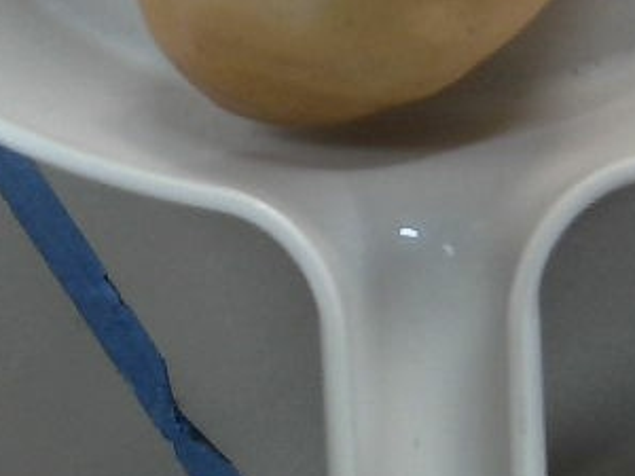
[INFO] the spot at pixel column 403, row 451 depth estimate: 5.5 in.
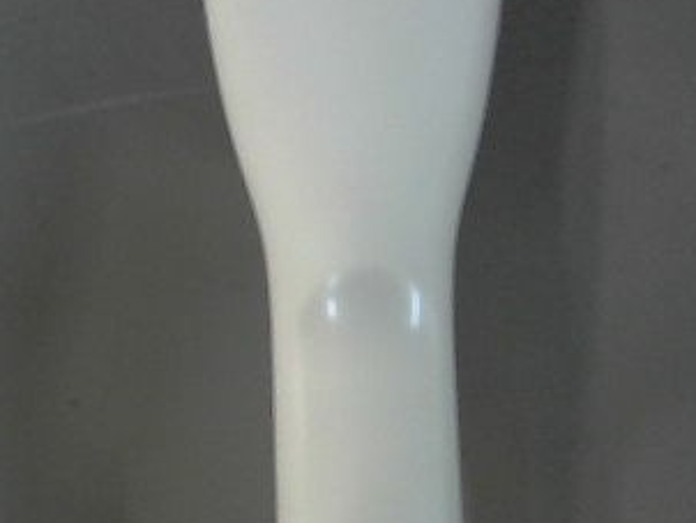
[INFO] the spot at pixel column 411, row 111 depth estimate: 5.4 in.
